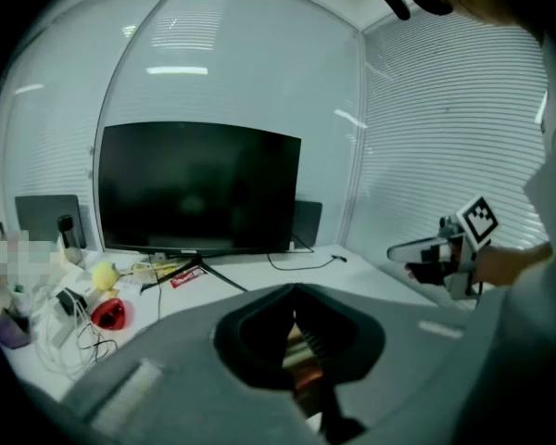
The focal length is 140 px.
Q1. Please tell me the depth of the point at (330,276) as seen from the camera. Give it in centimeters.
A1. The depth is 47.9 cm.

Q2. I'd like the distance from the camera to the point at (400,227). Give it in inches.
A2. That's 18.6 in.

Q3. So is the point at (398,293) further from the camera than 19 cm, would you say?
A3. yes

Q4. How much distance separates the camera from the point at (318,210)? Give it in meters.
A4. It's 0.614 m away.

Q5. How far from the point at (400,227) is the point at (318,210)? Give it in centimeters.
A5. About 37.4 cm apart.

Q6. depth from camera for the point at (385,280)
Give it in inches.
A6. About 17.6 in from the camera.

